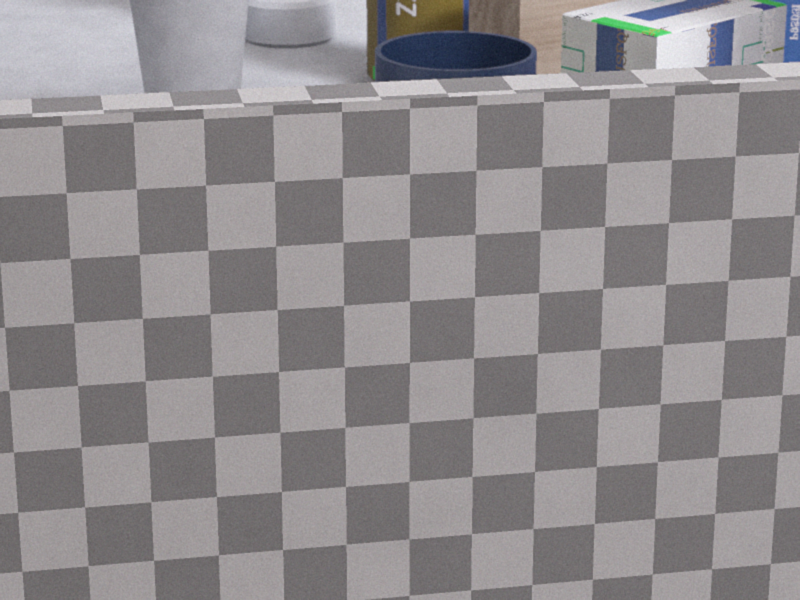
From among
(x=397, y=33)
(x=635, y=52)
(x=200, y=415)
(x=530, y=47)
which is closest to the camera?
(x=200, y=415)

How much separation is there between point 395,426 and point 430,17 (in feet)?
2.736

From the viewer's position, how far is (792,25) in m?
1.411

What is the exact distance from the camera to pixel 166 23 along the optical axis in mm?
1330

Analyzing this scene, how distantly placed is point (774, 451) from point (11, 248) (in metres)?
0.252

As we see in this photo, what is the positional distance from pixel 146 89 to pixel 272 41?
25.7cm

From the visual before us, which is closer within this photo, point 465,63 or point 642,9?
point 642,9

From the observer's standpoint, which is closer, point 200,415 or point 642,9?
point 200,415

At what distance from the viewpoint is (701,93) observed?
64.5 cm

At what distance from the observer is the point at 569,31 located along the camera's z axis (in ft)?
3.413

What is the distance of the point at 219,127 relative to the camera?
0.622 m

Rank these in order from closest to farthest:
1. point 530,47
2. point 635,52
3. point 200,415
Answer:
point 200,415
point 635,52
point 530,47

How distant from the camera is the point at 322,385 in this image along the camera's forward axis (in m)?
0.657

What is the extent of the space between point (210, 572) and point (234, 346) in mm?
76

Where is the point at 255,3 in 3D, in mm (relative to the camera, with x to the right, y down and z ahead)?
(-108, -222, 1605)

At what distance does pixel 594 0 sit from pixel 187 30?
27.5cm

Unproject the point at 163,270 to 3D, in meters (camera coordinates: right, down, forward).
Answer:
(-0.070, -0.009, 0.635)

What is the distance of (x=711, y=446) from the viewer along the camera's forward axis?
68.8 cm

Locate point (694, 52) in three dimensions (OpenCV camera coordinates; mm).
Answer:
(140, -118, 1020)

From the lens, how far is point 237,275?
63.9cm

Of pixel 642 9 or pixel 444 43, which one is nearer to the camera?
pixel 642 9

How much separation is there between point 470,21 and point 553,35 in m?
0.063

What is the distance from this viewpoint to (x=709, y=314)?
0.672 m
